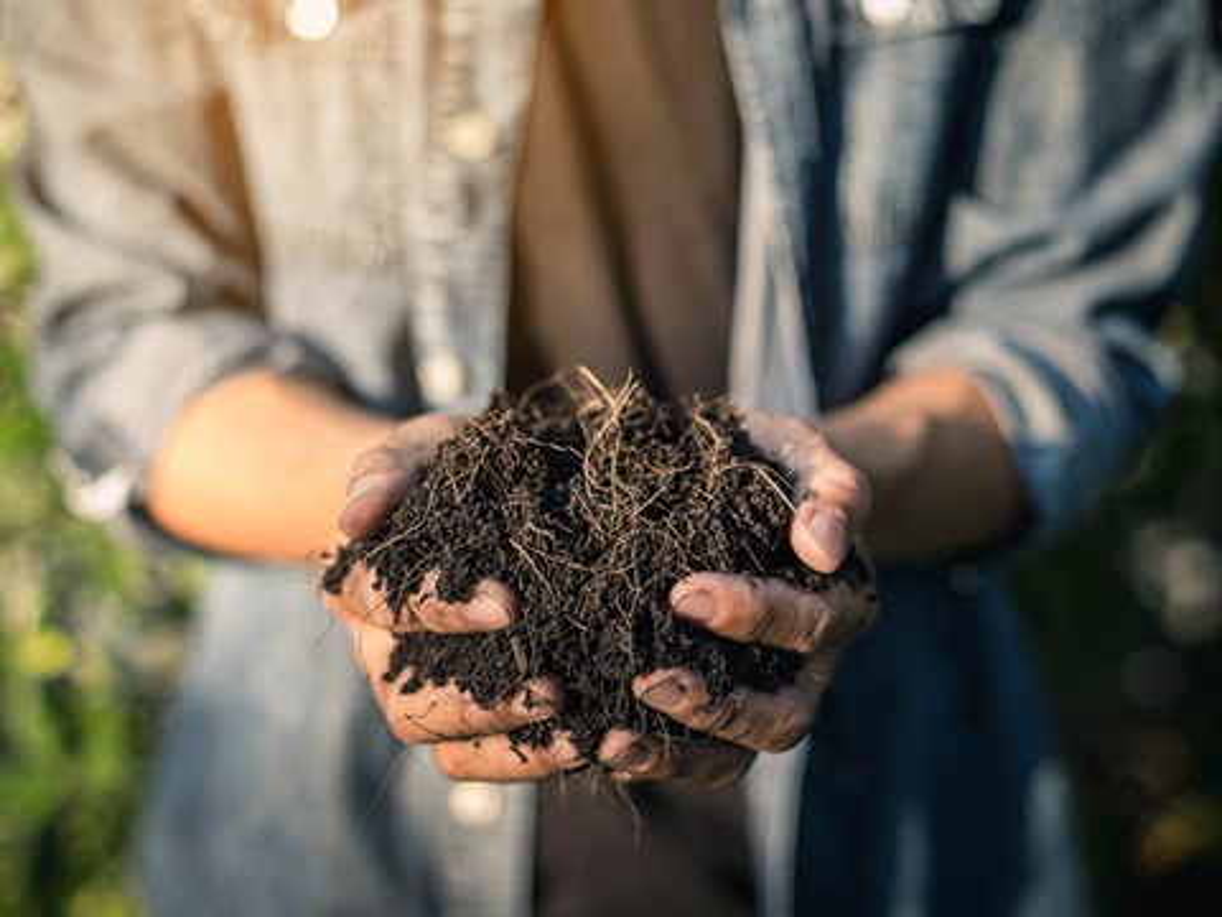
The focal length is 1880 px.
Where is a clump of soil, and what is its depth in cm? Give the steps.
Position in the image: (589, 548)
Edge pixels: (324, 584), (859, 554)
Size in pixels = sqrt((859 - 324)**2 + (584 - 554)**2) = 536 px
Real size ~ 18.5 cm
Depth = focal length * real size / size in pixels = 1880 * 18.5 / 536 = 64.9 cm
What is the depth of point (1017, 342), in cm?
84.2
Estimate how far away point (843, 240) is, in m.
0.83
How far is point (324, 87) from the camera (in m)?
0.80
